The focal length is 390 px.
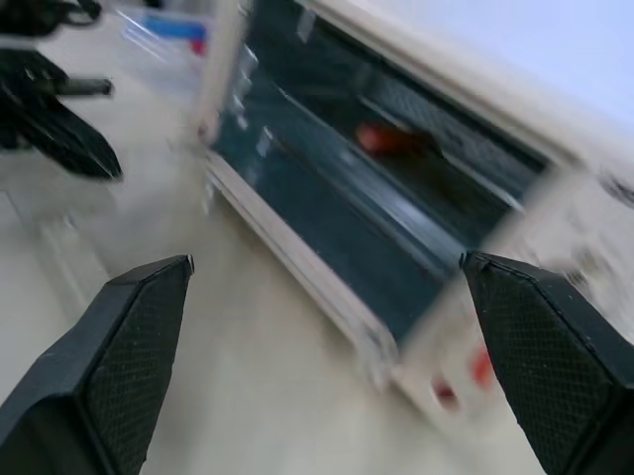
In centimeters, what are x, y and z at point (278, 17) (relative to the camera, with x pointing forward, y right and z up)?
(29.2, -2.5, 16.6)

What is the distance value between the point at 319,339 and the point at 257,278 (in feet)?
0.248

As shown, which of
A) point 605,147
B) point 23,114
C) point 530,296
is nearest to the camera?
point 530,296

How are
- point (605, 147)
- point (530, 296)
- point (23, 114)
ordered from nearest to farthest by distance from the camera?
point (530, 296) < point (605, 147) < point (23, 114)

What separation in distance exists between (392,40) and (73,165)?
21.7 cm

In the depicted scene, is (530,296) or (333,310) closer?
(530,296)

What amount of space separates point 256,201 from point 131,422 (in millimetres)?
256

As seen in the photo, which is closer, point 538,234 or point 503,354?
point 503,354

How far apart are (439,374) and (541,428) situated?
0.580 feet

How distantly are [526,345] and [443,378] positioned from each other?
177 millimetres

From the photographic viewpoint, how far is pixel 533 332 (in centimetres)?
7.4

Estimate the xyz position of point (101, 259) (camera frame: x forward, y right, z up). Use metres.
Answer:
(0.275, -0.149, -0.016)

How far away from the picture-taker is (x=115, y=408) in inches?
2.48

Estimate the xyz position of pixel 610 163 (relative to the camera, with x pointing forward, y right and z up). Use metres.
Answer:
(0.164, 0.127, 0.031)

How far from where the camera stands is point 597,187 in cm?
16.9

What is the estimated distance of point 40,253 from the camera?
0.871 ft

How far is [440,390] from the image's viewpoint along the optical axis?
0.784 feet

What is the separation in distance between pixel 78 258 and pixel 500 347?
275 millimetres

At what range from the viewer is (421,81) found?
219 mm

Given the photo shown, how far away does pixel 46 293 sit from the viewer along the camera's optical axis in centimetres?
25.0

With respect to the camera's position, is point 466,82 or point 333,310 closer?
point 466,82

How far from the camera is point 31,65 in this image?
0.236 m

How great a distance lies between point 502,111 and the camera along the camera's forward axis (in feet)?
0.617
